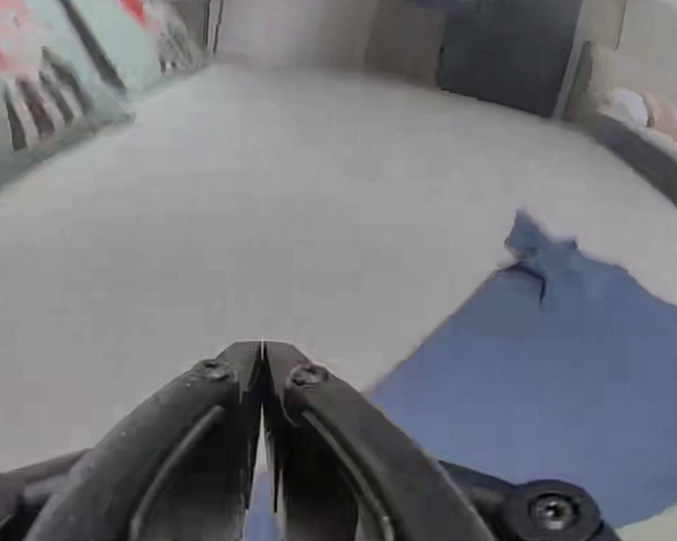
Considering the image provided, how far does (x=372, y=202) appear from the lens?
56.2 centimetres

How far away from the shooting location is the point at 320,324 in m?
0.365

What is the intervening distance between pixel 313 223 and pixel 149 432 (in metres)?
0.433

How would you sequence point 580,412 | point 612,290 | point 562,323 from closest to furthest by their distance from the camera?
point 580,412, point 562,323, point 612,290

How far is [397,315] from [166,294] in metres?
0.221

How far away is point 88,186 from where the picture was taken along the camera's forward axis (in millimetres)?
445

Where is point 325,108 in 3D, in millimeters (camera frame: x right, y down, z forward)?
(-26, -387, 900)

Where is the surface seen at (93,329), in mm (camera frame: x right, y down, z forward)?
(-202, 59, 294)

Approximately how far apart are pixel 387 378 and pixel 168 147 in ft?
1.620

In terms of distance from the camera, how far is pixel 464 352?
36.7 centimetres

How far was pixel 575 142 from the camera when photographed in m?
1.179

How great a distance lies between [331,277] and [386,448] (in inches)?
13.61

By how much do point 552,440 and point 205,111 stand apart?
80.1cm

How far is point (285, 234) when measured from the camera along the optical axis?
1.510 feet

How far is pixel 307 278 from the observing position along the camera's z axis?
409mm

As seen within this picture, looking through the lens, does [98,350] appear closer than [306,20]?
Yes

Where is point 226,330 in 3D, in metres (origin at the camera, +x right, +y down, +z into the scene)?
(-0.094, 0.054, 0.334)

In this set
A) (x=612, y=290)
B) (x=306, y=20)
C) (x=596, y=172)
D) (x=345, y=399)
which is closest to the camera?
(x=345, y=399)

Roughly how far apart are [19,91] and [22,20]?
15.2 cm

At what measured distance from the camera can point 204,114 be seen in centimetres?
72.9

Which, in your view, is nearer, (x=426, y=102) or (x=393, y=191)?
(x=393, y=191)

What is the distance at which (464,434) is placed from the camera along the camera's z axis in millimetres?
299

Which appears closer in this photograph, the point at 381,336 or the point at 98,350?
the point at 98,350
